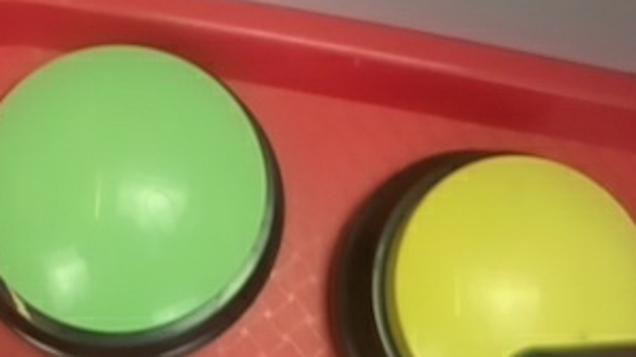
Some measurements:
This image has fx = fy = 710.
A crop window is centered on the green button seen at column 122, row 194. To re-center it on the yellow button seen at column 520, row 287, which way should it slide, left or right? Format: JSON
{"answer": "right"}
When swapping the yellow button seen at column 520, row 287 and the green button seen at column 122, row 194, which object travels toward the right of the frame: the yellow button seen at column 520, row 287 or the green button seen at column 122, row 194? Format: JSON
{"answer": "the green button"}
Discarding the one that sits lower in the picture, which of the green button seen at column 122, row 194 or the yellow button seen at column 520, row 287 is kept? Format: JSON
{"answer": "the green button"}
